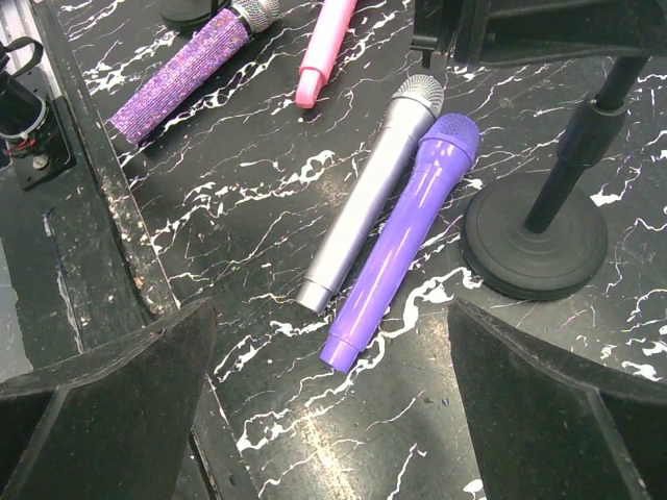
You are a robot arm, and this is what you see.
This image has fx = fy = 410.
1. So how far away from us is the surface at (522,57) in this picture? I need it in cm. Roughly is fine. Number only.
17
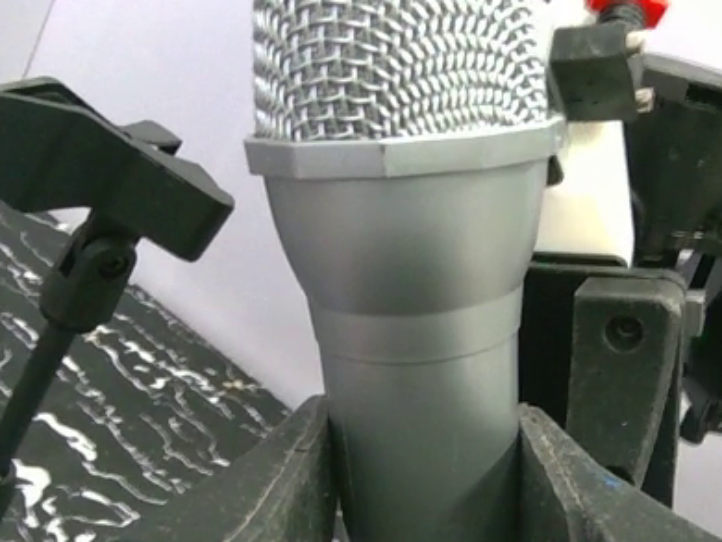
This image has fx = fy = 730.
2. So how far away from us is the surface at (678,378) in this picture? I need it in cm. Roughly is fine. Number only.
15
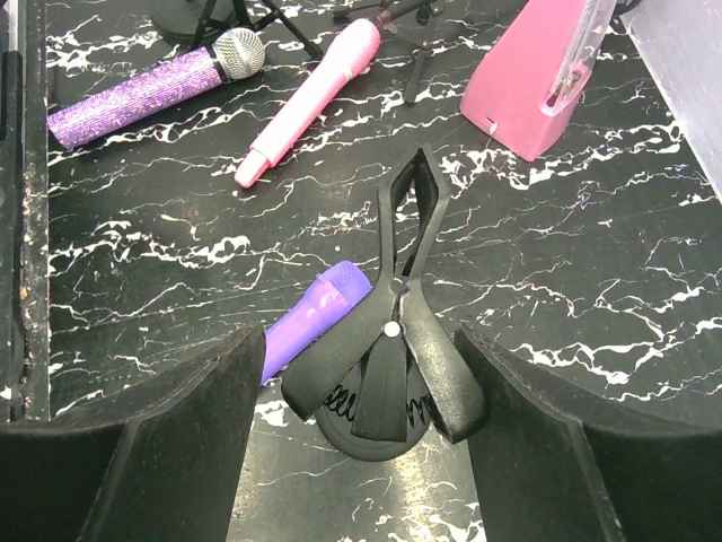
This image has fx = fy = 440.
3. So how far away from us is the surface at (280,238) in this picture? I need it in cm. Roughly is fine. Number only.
45
